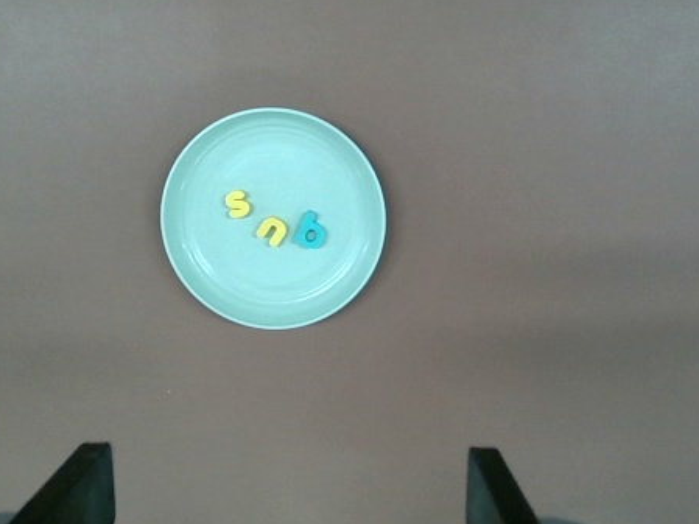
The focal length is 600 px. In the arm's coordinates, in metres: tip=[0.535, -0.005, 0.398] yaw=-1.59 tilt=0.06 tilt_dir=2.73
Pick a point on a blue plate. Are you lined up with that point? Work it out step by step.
Blue plate: pixel (295, 165)
Going straight down, the gripper lands at: (329, 232)
Gap right in the image ≈ -0.029 m
Gap up in the image ≈ 0.061 m
Image right, in the arm's axes = (cos(yaw), sin(yaw)) = (cos(-1.59), sin(-1.59)) = (-0.019, -1.000)
Image up, in the arm's axes = (-sin(yaw), cos(yaw)) = (1.000, -0.019)
Move = gap right × image right + gap up × image up = -0.029 × (-0.019, -1.000) + 0.061 × (1.000, -0.019) = (0.062, 0.028) m
Target = tip + move = (0.535, -0.005) + (0.062, 0.028) = (0.597, 0.023) m
Distance to move = √(0.062² + 0.028²) = 0.068 m
Lined up (within 0.02 m)? 0.068 ≥ 0.02, so no
